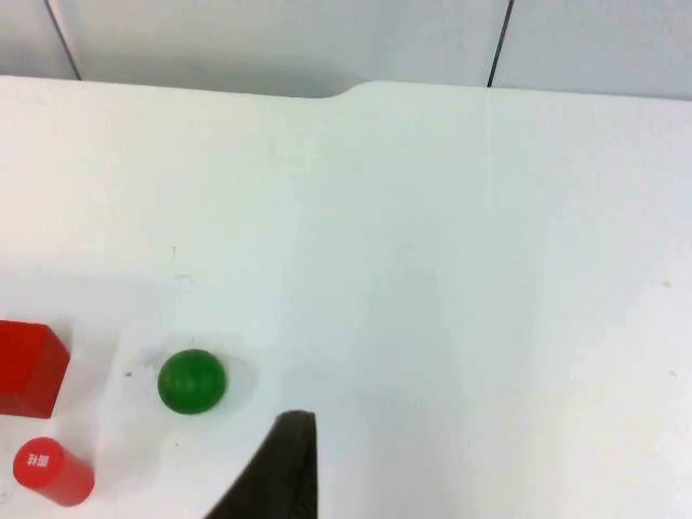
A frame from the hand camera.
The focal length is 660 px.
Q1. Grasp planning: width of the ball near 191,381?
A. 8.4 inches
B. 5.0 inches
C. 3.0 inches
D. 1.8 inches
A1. D. 1.8 inches

